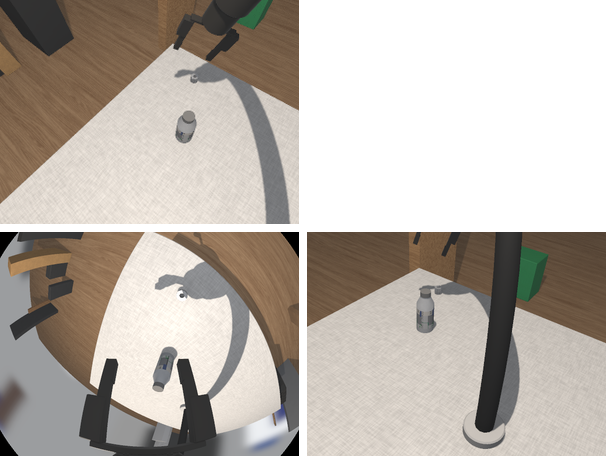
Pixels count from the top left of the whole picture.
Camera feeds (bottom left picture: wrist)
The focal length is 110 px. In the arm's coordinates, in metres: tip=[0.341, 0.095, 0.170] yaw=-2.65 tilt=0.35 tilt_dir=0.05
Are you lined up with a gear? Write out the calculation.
Gear: at (182, 298)
Going straight down, the gripper lands at: (169, 315)
Error right in the image ~ 0.028 m
Error up in the image ~ 0.053 m
Image right, in the arm's axes = (cos(yaw), sin(yaw)) = (cos(-2.65), sin(-2.65)) = (-0.882, -0.472)
Image up, in the arm's axes = (-sin(yaw), cos(yaw)) = (0.472, -0.882)
Move = error right * image right + error up * image up = 0.028 * (-0.882, -0.472) + 0.053 * (0.472, -0.882) = (0.000, -0.060) m
Goal = tip + move = (0.341, 0.095) + (0.000, -0.060) = (0.341, 0.035) m
Length of the move = sqrt(0.000**2 + (-0.060)**2) = 0.060 m
Lined up (within 0.02 m)? 0.060 >= 0.02, so no
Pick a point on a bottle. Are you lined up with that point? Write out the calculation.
Bottle: at (162, 371)
Going straight down, the gripper lands at: (169, 315)
Error right in the image ~ 0.011 m (measured parallel to the ground, though from here the point appears left of the landing spot)
Error up in the image ~ -0.125 m
Image right, in the arm's axes = (cos(yaw), sin(yaw)) = (cos(-2.65), sin(-2.65)) = (-0.882, -0.472)
Image up, in the arm's axes = (-sin(yaw), cos(yaw)) = (0.472, -0.882)
Move = error right * image right + error up * image up = 0.011 * (-0.882, -0.472) + (-0.125) * (0.472, -0.882) = (-0.069, 0.105) m
Goal = tip + move = (0.341, 0.095) + (-0.069, 0.105) = (0.272, 0.200) m
Length of the move = sqrt((-0.069)**2 + 0.105**2) = 0.126 m
Lined up (within 0.02 m)? 0.126 >= 0.02, so no
